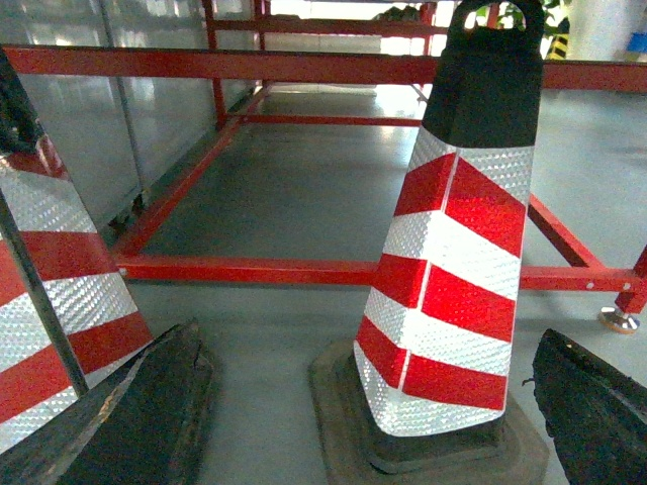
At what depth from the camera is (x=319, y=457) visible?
0.654m

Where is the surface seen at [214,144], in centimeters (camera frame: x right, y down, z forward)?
(-46.8, -42.2, 159.6)

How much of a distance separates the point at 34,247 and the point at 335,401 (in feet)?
1.672

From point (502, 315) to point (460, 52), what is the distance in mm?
325

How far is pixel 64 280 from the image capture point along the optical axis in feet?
1.536

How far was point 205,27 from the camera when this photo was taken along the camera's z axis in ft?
6.000

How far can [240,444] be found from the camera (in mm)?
669

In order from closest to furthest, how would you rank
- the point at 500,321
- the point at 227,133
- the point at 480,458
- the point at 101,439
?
the point at 101,439 < the point at 500,321 < the point at 480,458 < the point at 227,133

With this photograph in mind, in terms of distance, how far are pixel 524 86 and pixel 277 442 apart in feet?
2.032

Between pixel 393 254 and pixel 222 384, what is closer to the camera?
pixel 393 254

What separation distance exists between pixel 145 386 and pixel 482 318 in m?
0.509

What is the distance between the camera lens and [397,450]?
607mm

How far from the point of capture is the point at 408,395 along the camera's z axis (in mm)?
562

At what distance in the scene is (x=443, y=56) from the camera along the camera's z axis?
1.451ft

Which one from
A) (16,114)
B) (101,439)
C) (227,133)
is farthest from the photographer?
(227,133)

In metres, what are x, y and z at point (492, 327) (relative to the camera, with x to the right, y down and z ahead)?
(0.209, 0.100, 0.539)

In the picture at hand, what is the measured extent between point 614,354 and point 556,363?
3.201 feet

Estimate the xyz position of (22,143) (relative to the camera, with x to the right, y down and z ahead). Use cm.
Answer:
(-32.3, -11.3, 42.1)

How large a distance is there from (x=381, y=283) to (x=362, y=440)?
0.259 meters

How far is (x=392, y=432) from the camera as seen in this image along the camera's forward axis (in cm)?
58.8

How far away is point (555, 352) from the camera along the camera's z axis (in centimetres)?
9.3

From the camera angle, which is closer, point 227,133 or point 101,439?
point 101,439

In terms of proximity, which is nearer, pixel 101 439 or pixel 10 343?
pixel 101 439
